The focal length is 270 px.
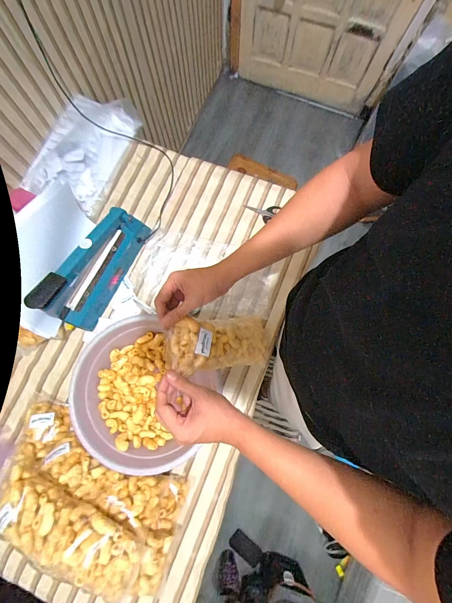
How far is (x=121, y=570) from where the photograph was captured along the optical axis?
41.8 centimetres

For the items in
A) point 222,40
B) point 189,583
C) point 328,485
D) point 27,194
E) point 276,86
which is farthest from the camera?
point 276,86

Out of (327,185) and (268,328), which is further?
(268,328)

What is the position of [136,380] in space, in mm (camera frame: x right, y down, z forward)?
(-211, 186, 629)

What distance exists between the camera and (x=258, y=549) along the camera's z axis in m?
1.273

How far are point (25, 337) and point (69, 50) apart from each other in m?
0.758

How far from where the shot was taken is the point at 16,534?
0.430m

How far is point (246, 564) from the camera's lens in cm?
122.1

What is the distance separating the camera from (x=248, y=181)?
76.1 centimetres

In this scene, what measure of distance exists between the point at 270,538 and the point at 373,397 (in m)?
1.380

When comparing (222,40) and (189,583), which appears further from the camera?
(222,40)

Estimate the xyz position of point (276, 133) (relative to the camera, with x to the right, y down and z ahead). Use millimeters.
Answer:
(331, -1088, 1746)

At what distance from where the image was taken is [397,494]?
30.9 centimetres

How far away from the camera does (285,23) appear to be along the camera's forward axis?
4.803 feet

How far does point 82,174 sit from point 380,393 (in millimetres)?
842

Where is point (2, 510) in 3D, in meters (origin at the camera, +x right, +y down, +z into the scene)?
(-0.365, 0.342, 0.440)

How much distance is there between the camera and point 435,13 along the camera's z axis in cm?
124.9

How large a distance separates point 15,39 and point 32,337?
2.201ft

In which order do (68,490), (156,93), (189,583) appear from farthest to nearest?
1. (156,93)
2. (189,583)
3. (68,490)

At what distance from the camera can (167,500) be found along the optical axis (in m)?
0.559

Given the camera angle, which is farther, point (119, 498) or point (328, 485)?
point (119, 498)

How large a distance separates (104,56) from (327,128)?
1.423m

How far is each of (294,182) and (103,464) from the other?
3.869ft
